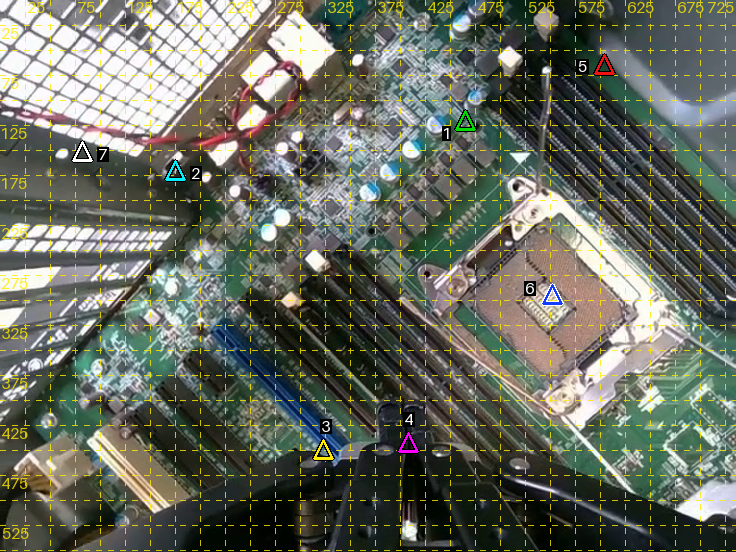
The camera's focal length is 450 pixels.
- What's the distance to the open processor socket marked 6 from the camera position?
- Looks like 8.0 in.
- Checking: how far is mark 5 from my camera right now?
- It's about 7.7 in away.
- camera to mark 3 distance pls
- Estimated at 8.3 in.
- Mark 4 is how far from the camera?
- Depth: 4.8 in.
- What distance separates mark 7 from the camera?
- The depth is 6.0 in.
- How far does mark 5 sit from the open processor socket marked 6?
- The distance is about 4.0 in.
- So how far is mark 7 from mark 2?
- The distance is about 1.7 in.
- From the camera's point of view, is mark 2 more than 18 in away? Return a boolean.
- false
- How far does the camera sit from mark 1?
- 8.0 in or so.
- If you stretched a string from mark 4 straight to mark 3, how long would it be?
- roughly 4.0 in
